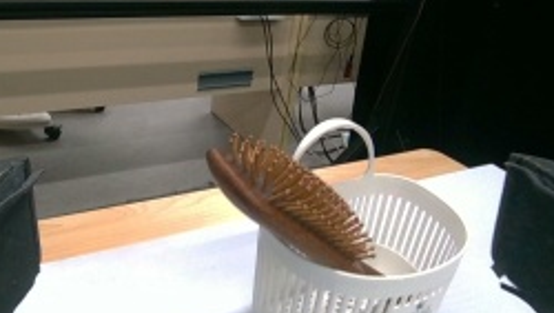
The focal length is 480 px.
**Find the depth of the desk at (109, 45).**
about 1.37 meters

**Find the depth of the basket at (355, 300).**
about 0.32 meters

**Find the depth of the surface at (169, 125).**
about 2.11 meters

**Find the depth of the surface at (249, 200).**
about 0.27 meters

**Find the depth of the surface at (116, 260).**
about 0.43 meters

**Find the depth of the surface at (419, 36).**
about 1.52 meters

